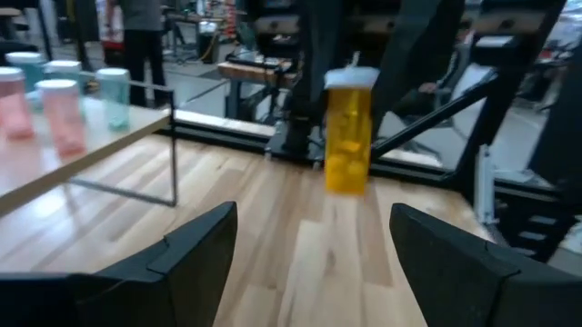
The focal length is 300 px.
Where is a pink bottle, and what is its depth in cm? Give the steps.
Position in the image: (57, 90)
Opposite edges: (55, 80), (75, 152)
Size in the image = √((75 − 55)² + (152 − 80)²) = 75 px
Real size ≈ 6.2 cm
Distance from the camera = focal length × real size / size in the image = 300 × 6.2 / 75 = 24.8 cm
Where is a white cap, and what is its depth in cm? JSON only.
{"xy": [29, 58], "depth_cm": 31.3}
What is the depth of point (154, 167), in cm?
54.4
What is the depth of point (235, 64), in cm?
167.9
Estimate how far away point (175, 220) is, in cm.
42.2
